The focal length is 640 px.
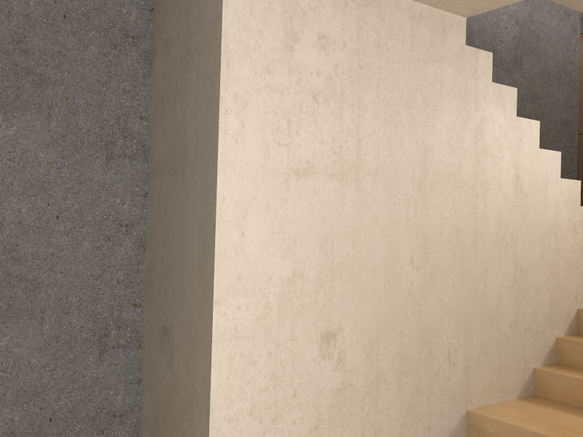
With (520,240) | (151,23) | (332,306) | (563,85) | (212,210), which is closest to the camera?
(212,210)

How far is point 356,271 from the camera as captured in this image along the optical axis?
3.27 meters

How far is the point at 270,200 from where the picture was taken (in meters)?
2.97

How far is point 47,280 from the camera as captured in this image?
320 centimetres

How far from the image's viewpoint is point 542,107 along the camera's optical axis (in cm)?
548

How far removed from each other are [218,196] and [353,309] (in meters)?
0.95

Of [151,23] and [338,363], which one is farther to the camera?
[151,23]

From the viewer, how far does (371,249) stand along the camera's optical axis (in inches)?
131

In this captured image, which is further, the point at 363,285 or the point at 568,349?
the point at 568,349

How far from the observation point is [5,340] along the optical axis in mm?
3099

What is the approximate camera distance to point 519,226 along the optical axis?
403cm

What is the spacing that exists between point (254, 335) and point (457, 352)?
1405mm

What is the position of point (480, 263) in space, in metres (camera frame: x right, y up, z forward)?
(1.14, -0.27, 3.82)

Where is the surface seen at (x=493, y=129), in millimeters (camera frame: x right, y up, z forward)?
(1244, 548, 3878)

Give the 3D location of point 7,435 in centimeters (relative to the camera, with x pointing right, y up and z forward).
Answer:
(-135, -103, 311)

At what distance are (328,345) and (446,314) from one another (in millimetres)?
857

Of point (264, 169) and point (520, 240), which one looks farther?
point (520, 240)

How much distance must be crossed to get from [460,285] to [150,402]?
185 cm

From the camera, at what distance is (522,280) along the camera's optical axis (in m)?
4.05

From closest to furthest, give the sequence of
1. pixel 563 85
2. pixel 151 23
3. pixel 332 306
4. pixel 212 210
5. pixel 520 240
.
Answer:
pixel 212 210
pixel 332 306
pixel 151 23
pixel 520 240
pixel 563 85

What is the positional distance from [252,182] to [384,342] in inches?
45.9

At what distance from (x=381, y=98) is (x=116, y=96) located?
1.39 metres

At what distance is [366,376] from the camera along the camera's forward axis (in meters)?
3.31
